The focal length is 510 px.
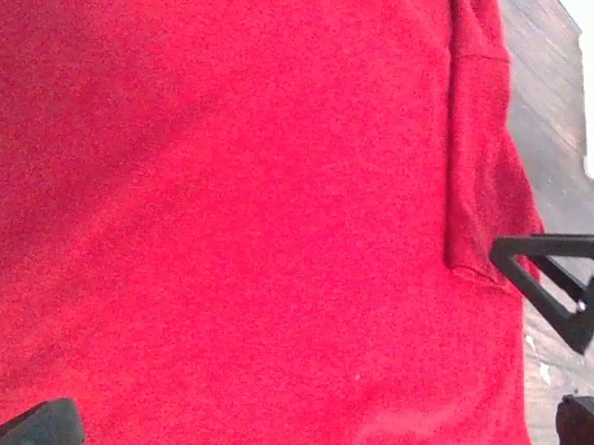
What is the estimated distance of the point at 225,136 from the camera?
24.3 centimetres

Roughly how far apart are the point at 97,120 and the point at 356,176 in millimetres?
147

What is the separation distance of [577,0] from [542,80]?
197mm

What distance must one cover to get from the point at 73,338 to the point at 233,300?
70mm

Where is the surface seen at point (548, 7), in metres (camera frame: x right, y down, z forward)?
(0.270, -0.231, 0.540)

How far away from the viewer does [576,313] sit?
276mm

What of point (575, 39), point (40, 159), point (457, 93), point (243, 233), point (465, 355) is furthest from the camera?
point (575, 39)

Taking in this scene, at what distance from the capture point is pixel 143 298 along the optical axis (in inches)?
8.07

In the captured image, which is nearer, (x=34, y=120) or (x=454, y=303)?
(x=34, y=120)

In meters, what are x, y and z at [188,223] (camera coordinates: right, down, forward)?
(-0.047, 0.000, 0.223)

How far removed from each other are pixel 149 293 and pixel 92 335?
0.090 feet

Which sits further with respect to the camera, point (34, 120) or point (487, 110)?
point (487, 110)

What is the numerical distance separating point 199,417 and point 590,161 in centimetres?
50.2

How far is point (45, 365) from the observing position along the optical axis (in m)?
0.18

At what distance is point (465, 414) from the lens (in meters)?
0.33

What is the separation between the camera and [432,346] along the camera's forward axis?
32.1 cm

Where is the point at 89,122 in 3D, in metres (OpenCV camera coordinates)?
(-0.081, -0.039, 0.203)

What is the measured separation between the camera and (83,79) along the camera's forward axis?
20.4 centimetres

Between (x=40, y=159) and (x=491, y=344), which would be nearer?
(x=40, y=159)

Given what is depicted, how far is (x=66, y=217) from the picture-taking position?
191 mm

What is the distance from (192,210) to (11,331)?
0.278 feet

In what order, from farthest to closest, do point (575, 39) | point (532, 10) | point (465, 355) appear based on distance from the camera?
point (575, 39)
point (532, 10)
point (465, 355)

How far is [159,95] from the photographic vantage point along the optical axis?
0.735ft
